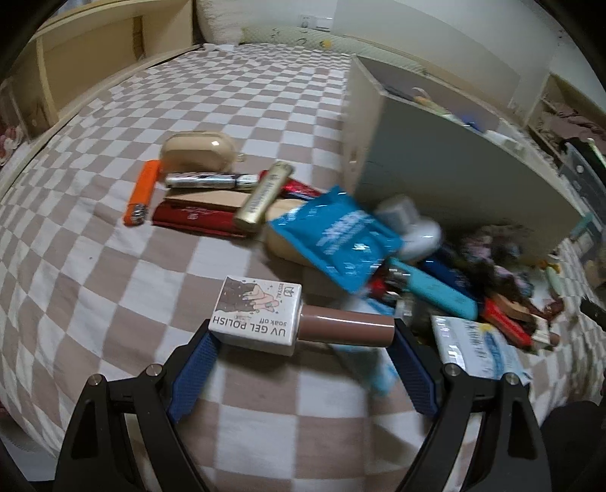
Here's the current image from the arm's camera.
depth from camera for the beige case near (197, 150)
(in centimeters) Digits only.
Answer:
16.9
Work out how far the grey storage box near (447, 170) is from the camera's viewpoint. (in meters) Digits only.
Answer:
0.132
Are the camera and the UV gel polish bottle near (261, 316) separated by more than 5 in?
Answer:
no
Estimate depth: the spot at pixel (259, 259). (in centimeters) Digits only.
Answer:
15.7
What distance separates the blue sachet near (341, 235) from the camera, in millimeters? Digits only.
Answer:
133
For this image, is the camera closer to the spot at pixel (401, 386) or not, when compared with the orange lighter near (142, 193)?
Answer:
yes
